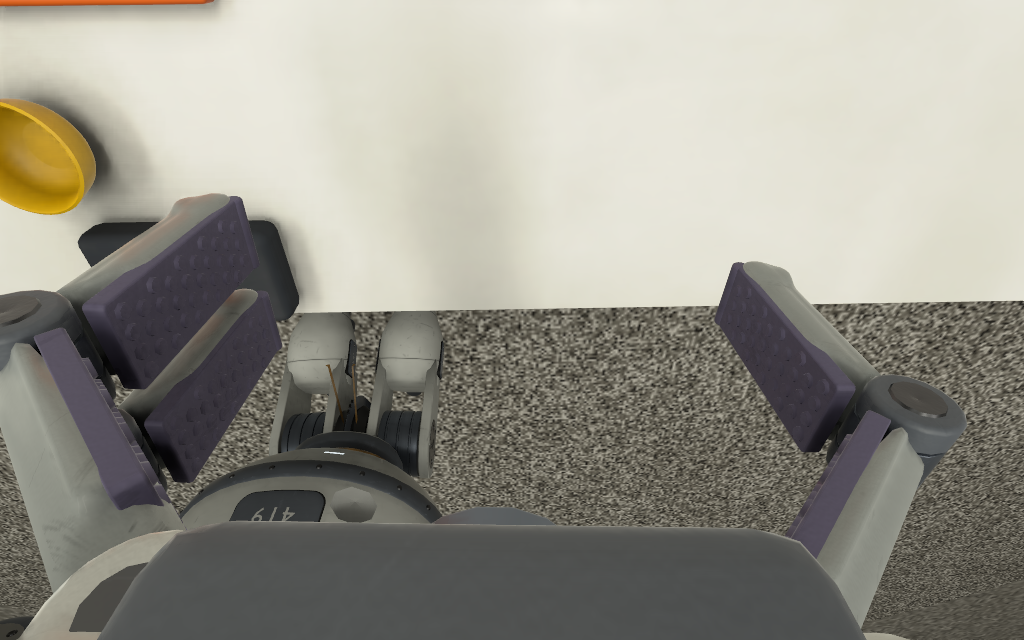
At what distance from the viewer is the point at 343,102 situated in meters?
0.289

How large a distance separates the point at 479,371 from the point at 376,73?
1.406 m

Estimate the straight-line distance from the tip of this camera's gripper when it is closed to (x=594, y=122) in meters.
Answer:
0.205

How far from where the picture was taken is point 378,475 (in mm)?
575

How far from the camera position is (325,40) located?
270 mm

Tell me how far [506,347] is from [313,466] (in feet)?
3.448

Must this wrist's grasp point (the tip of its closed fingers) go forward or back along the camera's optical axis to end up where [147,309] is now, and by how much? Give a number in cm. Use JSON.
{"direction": "back", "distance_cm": 4.5}

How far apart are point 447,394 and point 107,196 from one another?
1.433 m

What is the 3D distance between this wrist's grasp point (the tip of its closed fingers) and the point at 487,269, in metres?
0.229

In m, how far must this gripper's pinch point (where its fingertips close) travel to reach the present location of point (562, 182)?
0.207

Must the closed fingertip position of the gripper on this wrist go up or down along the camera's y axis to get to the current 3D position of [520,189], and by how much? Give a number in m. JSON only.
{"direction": "up", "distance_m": 0.075}

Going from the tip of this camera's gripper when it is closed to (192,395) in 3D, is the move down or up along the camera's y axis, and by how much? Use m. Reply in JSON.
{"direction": "down", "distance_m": 0.025}

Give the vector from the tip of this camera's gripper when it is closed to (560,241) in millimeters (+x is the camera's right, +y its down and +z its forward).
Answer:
(38, -45, 214)

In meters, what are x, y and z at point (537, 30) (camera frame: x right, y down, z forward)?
(0.014, -0.155, 0.269)

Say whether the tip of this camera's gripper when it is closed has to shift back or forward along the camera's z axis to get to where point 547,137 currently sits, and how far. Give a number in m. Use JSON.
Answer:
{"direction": "forward", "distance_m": 0.171}

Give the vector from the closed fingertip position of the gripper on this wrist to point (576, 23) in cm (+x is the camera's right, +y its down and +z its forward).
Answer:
(3.8, -14.9, 13.5)

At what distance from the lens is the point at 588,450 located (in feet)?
6.277

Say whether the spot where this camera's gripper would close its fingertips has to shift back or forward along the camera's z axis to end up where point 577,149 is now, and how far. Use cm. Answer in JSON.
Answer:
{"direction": "forward", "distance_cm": 17.6}

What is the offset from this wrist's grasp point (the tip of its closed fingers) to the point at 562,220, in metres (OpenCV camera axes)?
(0.038, -0.057, 0.205)

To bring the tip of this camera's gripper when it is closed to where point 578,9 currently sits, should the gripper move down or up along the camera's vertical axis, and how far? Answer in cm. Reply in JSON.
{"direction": "up", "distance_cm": 15.4}
